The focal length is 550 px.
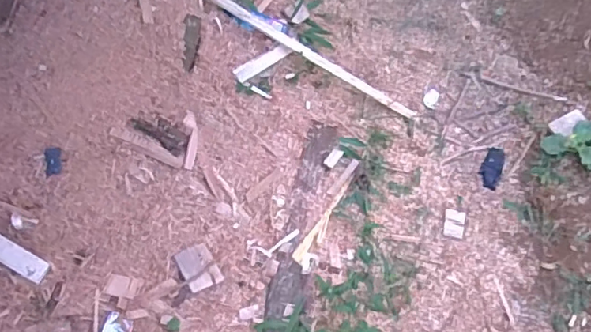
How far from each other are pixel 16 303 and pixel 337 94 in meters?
1.084

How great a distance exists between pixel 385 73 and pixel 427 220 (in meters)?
0.527

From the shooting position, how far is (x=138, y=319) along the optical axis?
1.275 m

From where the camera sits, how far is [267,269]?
1.438 m

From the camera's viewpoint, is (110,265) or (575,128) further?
(575,128)

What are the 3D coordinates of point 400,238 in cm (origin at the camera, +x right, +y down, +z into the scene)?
(30.8, 21.1, 159.5)

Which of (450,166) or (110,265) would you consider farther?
(450,166)

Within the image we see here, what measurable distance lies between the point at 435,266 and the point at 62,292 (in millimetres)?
990

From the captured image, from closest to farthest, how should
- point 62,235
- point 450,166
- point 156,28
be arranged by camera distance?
point 62,235
point 156,28
point 450,166

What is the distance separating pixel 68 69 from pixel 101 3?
0.702 feet

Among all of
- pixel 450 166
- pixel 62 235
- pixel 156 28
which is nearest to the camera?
pixel 62 235

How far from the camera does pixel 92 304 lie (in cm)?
125.5

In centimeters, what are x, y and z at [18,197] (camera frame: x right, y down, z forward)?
(-61.0, 6.9, 120.3)

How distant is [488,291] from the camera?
1.545m

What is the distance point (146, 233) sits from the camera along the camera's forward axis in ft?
4.345

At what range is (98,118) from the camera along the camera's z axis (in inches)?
53.09

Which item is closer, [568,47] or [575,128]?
[575,128]

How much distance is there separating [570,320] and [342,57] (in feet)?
3.381

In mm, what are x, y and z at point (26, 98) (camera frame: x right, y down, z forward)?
(-639, -160, 1297)

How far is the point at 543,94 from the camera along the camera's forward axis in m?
1.773

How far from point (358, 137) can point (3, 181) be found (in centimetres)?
97.9

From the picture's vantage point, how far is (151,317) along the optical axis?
1.288m

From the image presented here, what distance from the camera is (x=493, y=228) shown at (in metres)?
1.619
